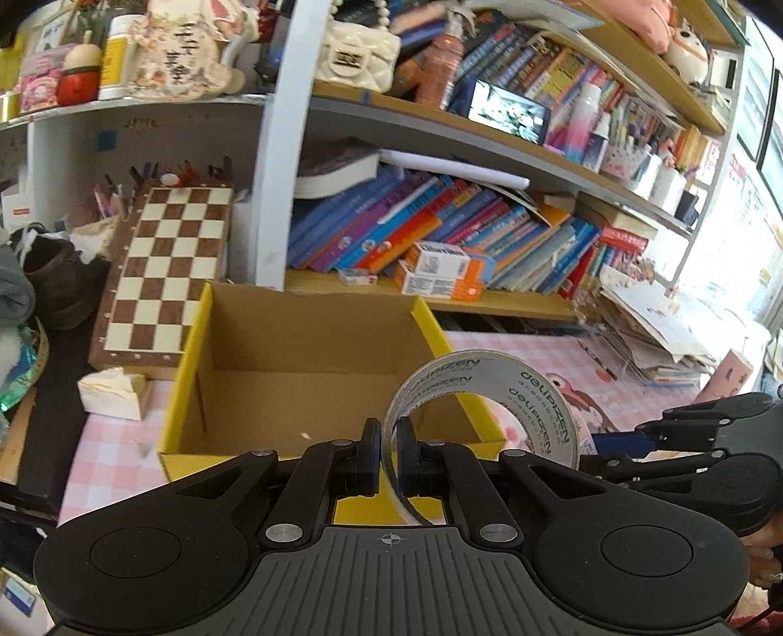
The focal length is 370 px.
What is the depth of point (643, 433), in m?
0.188
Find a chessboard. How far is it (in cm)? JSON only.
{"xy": [172, 239], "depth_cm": 39.2}
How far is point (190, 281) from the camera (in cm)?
37.9
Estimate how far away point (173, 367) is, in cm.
33.7
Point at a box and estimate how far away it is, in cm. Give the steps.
Position in the image: (430, 259)
Edges: (405, 254), (467, 264)
Span in pixels = √((467 − 405)² + (264 − 254)²) = 63 px
Actual span ≈ 10.2 cm
Depth = focal length × actual span ÷ span in pixels = 370 × 10.2 ÷ 63 = 59.9 cm
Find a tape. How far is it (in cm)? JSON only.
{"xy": [498, 376], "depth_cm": 15.3}
